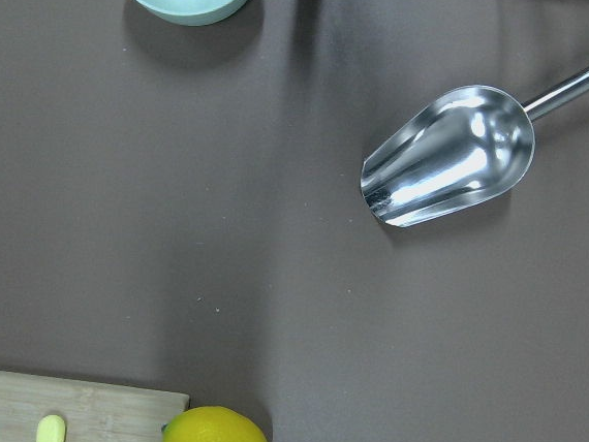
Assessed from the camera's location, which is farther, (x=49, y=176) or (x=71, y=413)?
(x=49, y=176)

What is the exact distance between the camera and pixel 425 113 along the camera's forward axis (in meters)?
0.409

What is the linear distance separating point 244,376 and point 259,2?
347mm

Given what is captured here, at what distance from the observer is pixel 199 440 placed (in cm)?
36.1

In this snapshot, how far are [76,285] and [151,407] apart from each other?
12.6 cm

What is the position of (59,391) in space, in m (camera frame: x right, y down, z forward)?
(-0.199, 0.145, 0.410)

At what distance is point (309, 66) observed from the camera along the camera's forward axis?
0.447 meters

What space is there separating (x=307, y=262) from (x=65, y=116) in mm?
263

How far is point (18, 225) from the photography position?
43.9cm

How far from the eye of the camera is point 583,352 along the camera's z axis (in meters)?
0.411

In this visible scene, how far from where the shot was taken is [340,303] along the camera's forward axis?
16.63 inches

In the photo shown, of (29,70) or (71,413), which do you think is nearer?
(71,413)

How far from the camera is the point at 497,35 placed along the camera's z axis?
0.445 meters

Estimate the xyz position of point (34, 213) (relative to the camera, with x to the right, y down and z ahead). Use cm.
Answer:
(-23.6, -0.7, 44.0)

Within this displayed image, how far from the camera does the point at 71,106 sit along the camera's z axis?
450 mm

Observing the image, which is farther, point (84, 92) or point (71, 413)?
point (84, 92)

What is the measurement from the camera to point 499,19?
44.7 cm

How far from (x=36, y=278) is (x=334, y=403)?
0.286m

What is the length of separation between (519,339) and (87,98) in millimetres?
448

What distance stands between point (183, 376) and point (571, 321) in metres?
0.343

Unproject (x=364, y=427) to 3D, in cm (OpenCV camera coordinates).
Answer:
(6.0, 17.7, 41.1)
